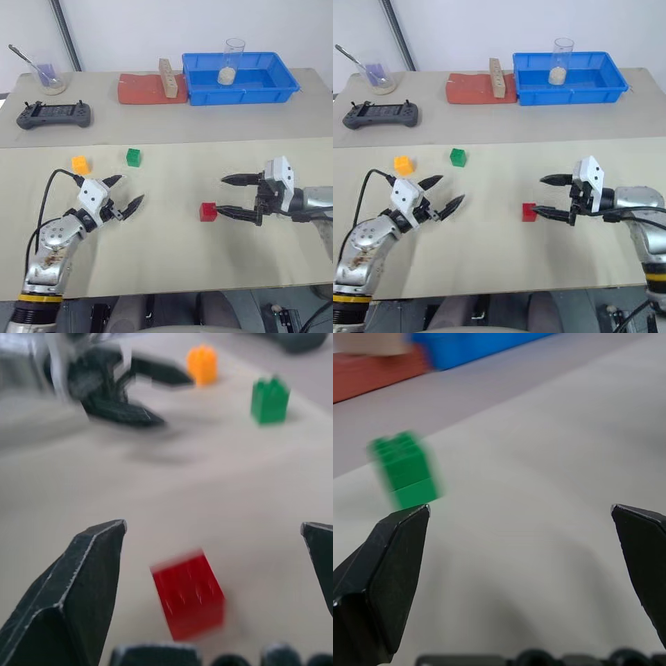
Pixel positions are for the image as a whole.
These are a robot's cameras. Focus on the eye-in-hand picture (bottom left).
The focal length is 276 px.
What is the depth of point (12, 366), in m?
0.28
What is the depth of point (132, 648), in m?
0.05
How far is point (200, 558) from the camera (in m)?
0.15
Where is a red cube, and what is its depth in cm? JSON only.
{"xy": [188, 602], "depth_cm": 13.7}
